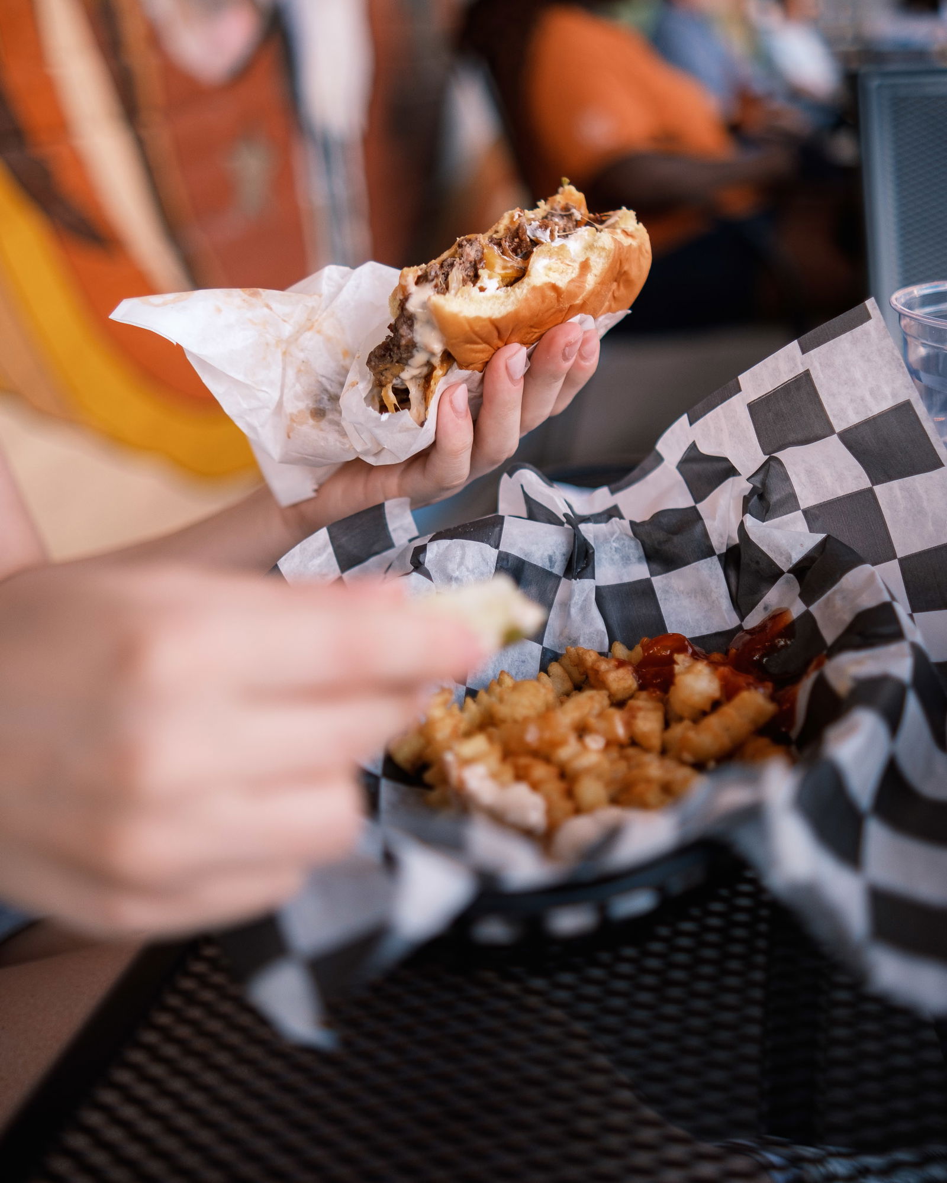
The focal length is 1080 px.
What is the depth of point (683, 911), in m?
0.26
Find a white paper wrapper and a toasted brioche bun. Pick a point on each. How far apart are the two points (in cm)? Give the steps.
White paper wrapper: pixel (300, 369), depth ≈ 41.4 cm
Toasted brioche bun: pixel (543, 285), depth ≈ 39.7 cm
Gap in the image plane ≈ 9.6 cm
Depth gap = 41.4 − 39.7 = 1.7 cm
Total distance = √(gap in the image plane² + depth gap²) = √(9.6² + 1.7²) = 9.7 cm
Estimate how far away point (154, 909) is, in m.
0.22
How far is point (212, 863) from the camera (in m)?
0.22
